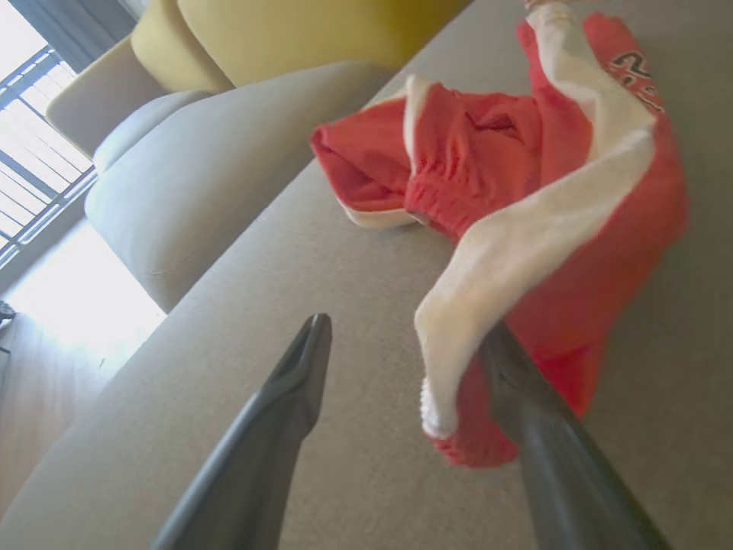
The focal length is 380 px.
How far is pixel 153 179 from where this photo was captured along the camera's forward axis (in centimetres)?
84.5

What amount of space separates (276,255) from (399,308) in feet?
0.46

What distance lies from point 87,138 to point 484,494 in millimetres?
2773

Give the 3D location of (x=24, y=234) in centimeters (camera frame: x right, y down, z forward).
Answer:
(-249.7, -29.4, 286.0)

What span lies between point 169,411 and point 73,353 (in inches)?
58.57

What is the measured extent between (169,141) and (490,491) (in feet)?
3.64

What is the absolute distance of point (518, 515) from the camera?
0.13 metres

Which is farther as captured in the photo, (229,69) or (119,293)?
(119,293)

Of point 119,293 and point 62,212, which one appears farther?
point 62,212

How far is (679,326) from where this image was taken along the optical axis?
13.4cm

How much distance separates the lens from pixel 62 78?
271.1cm

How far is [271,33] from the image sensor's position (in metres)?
0.95

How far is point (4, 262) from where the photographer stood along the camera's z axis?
108.64 inches

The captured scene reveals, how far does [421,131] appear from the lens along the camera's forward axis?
18.6 centimetres

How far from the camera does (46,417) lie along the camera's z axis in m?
1.22

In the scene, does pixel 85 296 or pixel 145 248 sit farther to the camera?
pixel 85 296

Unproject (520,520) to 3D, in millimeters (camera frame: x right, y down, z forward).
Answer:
(53, 86, 127)

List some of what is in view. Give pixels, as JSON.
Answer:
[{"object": "garment", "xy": [563, 192]}]
